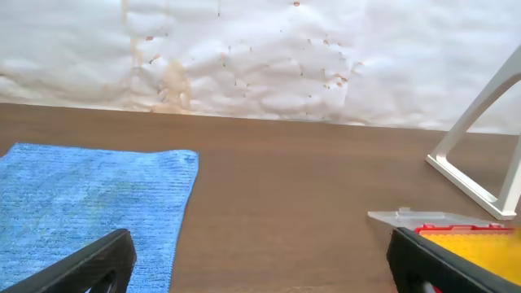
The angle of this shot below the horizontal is 30°.
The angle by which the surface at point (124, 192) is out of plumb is 89°.
